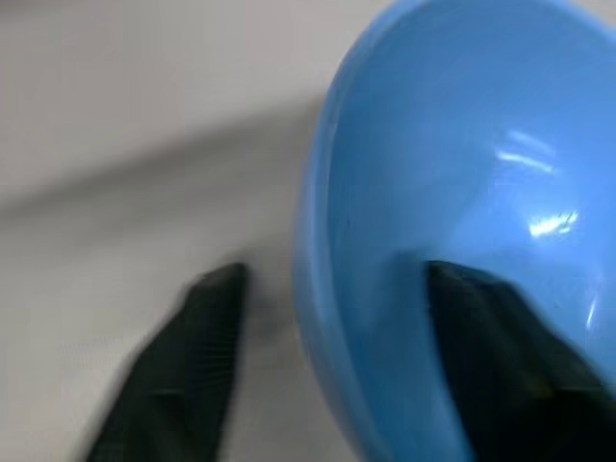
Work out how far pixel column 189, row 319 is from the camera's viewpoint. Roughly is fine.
7cm
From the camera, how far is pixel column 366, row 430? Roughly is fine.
7cm
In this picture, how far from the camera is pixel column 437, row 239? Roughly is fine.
12cm
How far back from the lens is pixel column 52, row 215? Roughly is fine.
10cm
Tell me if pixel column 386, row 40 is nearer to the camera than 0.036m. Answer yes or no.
No
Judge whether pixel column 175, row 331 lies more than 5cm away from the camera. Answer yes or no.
Yes
